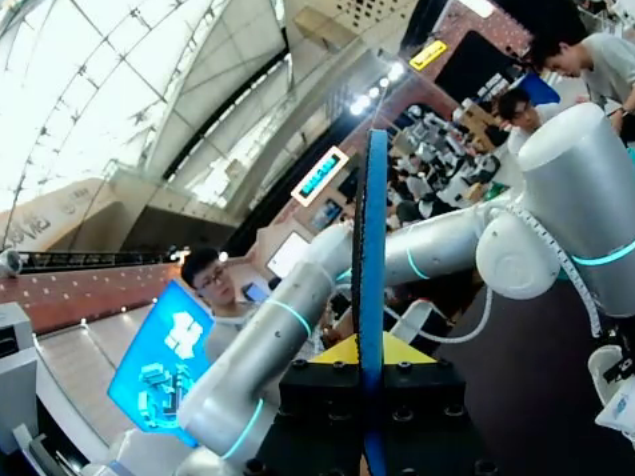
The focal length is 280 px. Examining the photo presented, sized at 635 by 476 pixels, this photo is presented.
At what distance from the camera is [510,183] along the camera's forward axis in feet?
9.487

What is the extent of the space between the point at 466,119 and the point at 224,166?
219.66 inches

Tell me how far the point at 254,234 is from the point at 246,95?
152.12 inches

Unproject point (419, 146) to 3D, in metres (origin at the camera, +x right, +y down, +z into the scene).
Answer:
(1.791, -1.670, 4.618)

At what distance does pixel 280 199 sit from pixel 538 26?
7.939m

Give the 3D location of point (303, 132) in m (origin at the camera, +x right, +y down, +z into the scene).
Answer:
(-0.463, -2.881, 7.387)

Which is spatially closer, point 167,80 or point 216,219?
point 167,80

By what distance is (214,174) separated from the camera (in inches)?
254.97

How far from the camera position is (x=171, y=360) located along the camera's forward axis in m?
1.320

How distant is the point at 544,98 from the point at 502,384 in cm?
299.1

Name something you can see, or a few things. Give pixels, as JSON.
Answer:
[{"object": "insole", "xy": [371, 235]}]

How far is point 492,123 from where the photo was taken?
423.2 cm

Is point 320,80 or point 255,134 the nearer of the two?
point 320,80

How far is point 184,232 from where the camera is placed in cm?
647.1

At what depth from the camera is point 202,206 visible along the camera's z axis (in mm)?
6644

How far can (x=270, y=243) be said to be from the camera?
7.790 meters

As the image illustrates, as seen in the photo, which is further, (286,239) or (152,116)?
(286,239)

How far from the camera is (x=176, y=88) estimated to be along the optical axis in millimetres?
4185
